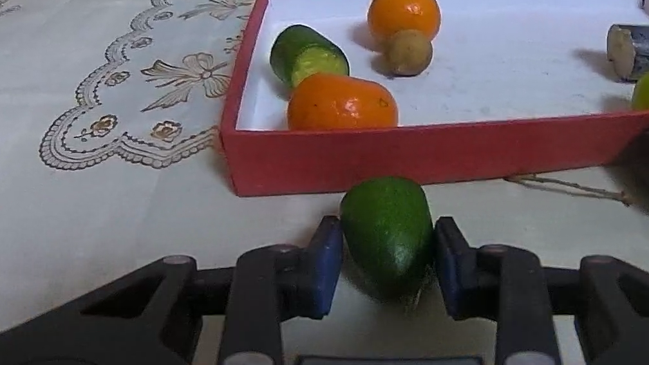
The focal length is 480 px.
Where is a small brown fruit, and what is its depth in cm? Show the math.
Pixel: (407, 51)
Opposite edges: (384, 53), (432, 53)
Size in the image = 432 - 384 = 48 px
Actual size: about 2.6 cm
Distance = focal length * actual size / size in the image = 480 * 2.6 / 48 = 26.0 cm
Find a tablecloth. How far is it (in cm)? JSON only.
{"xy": [50, 192], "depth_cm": 18.5}
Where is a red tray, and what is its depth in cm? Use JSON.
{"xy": [469, 147], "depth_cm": 18.7}
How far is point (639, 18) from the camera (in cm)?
35.1
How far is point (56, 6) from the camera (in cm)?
39.9
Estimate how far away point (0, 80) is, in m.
0.275
